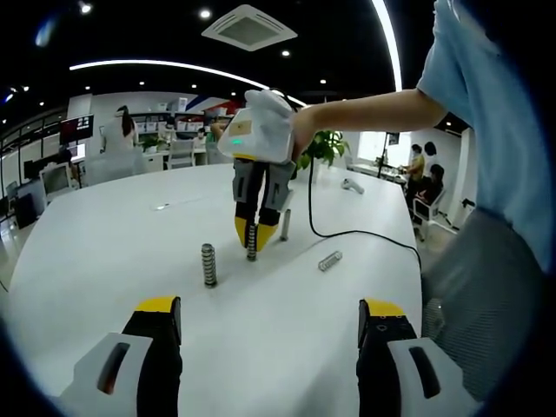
Measured in 3D, the distance from the bare pin seen at <285, 223> to the loose spring seen at <330, 260> is 10 centimetres.
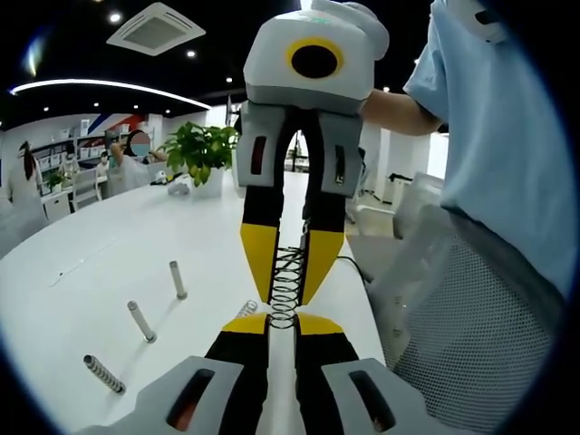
Measured in 3D, the distance from the spot at pixel <389, 197> to the spot at pixel <228, 284> is 442 centimetres.
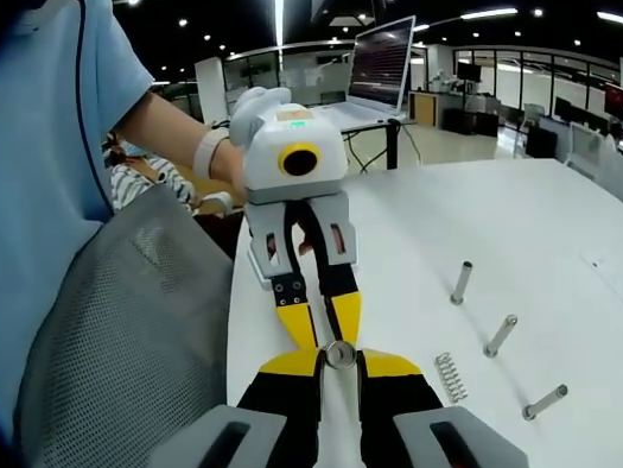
Measured in 3D, the distance from the spot at pixel <408, 44> to the spring seen at <339, 358> is 55 centimetres.
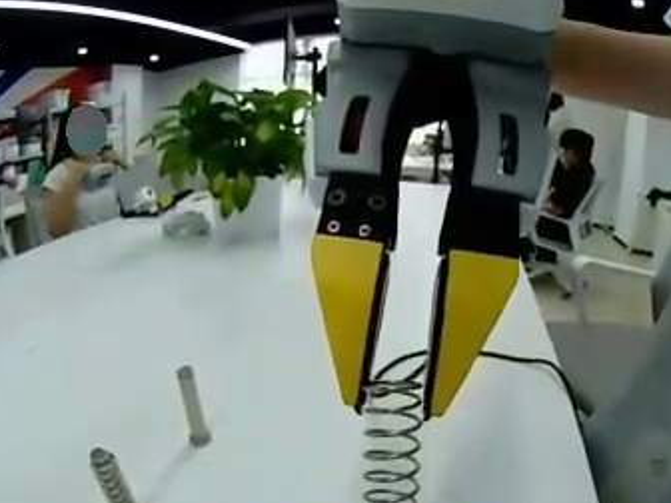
Measured in 3D, the distance from the spot at pixel <458, 474> to the bare pin seen at <192, 406> is 18 centimetres.
